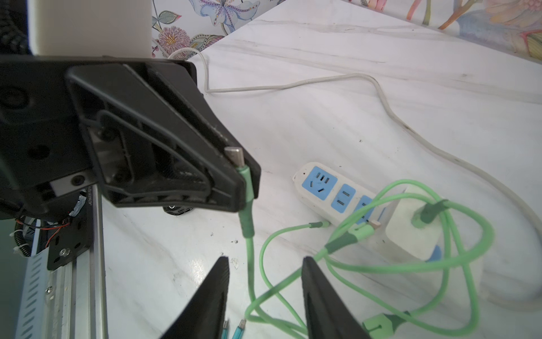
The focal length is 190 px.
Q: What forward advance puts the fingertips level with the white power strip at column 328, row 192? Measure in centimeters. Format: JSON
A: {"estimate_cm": 13.1}
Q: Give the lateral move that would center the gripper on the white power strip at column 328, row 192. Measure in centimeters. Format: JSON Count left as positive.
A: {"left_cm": -7.7}
